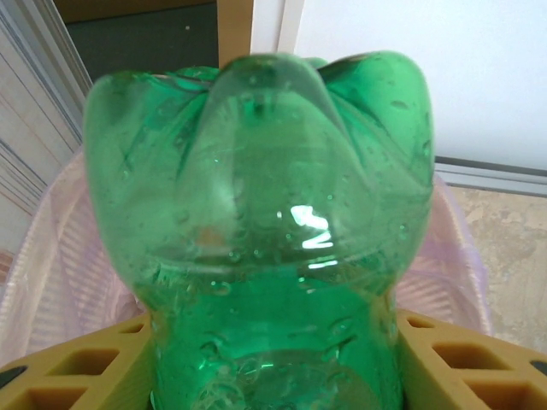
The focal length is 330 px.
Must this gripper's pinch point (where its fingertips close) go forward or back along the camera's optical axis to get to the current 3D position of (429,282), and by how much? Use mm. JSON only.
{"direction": "forward", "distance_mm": 119}

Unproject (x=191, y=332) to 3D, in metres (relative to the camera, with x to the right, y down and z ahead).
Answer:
(-0.015, 0.024, 0.062)

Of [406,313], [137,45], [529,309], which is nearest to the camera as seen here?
[406,313]

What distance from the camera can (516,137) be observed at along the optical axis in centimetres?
60.0

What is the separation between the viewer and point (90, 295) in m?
0.225

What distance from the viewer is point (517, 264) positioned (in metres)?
0.532

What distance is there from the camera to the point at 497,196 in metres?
0.587

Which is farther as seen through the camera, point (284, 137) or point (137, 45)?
point (137, 45)

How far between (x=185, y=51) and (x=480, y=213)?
1.543m

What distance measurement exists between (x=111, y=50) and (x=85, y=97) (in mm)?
1354

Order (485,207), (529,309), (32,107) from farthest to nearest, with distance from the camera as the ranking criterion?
(485,207) > (529,309) > (32,107)

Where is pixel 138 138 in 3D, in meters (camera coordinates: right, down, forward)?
(-0.029, -0.014, 0.073)

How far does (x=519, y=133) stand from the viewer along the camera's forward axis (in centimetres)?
59.0

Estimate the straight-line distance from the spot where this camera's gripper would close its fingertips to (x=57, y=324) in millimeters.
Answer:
164

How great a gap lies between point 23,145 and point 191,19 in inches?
64.56

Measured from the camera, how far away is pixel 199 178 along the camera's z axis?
6.7cm

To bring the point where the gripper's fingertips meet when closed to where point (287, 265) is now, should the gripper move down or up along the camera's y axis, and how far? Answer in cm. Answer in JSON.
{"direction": "up", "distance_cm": 2.3}

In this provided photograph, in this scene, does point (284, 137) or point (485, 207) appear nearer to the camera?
point (284, 137)

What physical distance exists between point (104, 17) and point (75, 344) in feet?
6.491

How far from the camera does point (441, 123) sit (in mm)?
586

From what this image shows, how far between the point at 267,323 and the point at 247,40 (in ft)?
1.586

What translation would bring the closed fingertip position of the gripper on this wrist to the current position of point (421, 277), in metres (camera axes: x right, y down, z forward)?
(0.100, 0.015, 0.125)

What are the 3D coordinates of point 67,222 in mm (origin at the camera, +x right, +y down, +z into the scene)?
(-116, 11, 190)

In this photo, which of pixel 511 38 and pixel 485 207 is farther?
pixel 485 207

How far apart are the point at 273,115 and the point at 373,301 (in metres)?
0.042

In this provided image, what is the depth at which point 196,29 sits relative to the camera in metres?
1.724

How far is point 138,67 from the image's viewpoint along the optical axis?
1569 mm
